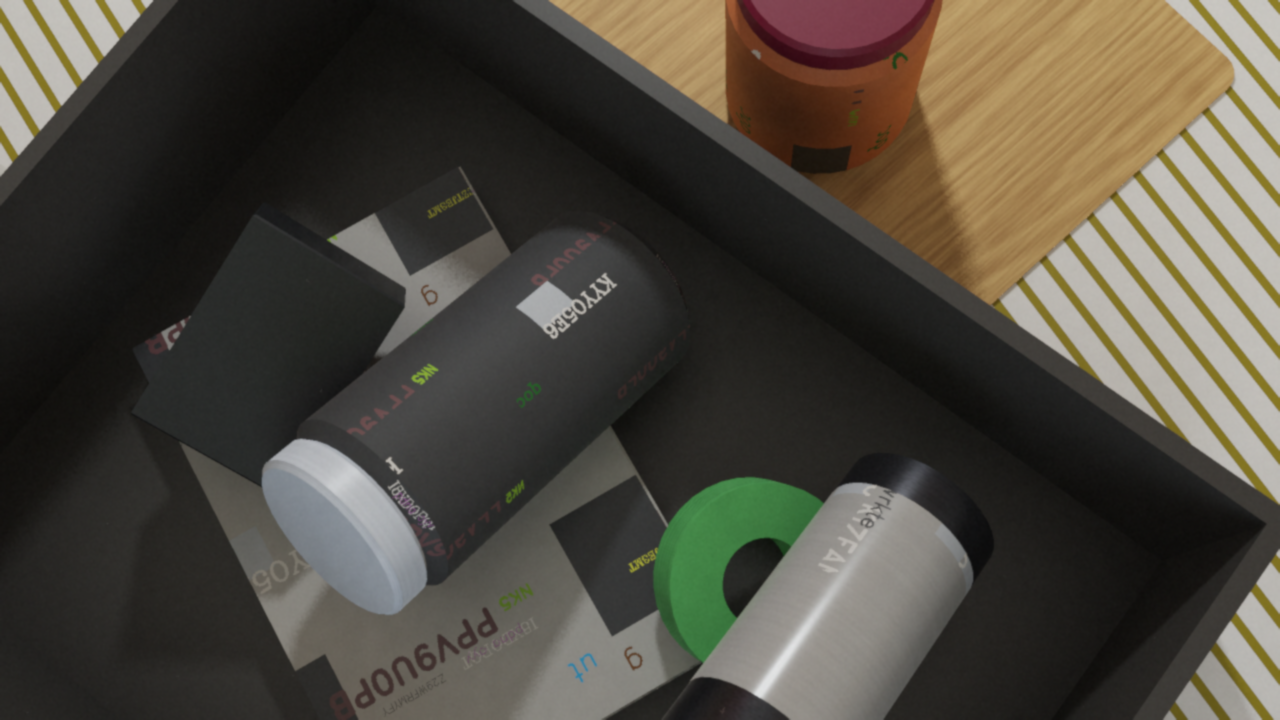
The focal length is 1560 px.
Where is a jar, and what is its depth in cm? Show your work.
Pixel: (477, 410)
Endpoints: (308, 562), (649, 243)
Size in the image = sqrt((649 - 308)^2 + (562 - 243)^2) = 467 px
Real size: about 16.2 cm
Distance = focal length * real size / size in the image = 1560 * 16.2 / 467 = 54.1 cm
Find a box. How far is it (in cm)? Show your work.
Pixel: (269, 344)
Endpoints: (208, 456), (337, 246)
Size in the image = sqrt((337 - 208)^2 + (456 - 246)^2) = 246 px
Real size: about 8.7 cm
Distance = focal length * real size / size in the image = 1560 * 8.7 / 246 = 55.2 cm
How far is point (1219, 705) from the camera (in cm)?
57.6
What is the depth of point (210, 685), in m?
0.594
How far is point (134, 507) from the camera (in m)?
0.611
